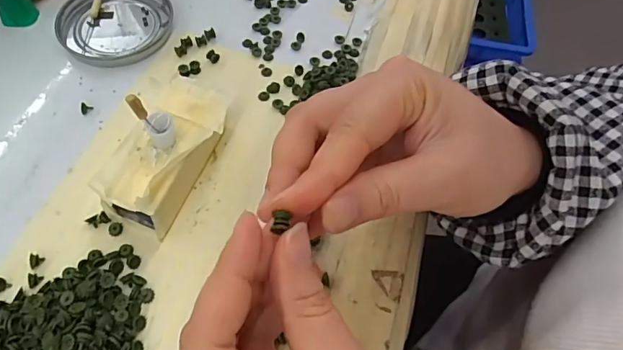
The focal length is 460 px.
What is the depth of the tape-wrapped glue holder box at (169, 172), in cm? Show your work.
Endpoints: (192, 83), (124, 219)
Actual size ≈ 8.0 cm
Apparent size = √((192 − 124)² + (219 − 83)²) = 152 px
Depth = focal length × actual size / apparent size = 460 × 8.0 / 152 = 24.2 cm
